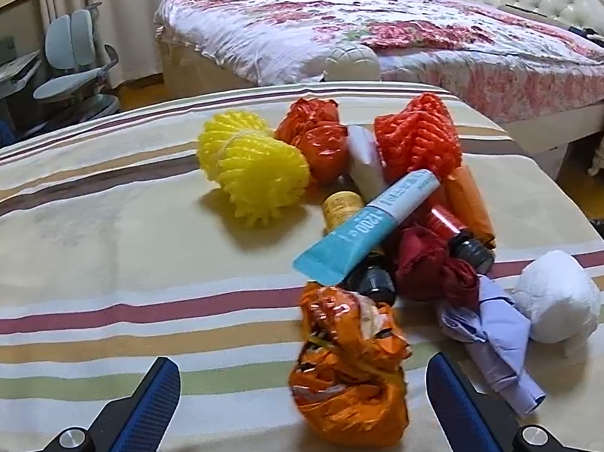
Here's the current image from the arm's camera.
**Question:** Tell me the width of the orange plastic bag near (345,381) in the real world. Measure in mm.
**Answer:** ~35 millimetres

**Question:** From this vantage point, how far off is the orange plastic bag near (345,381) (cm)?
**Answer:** ~11.4 centimetres

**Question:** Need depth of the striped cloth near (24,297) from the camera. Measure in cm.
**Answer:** ~17.9 centimetres

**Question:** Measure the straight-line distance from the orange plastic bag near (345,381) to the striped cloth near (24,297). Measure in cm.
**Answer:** ~19.5 centimetres

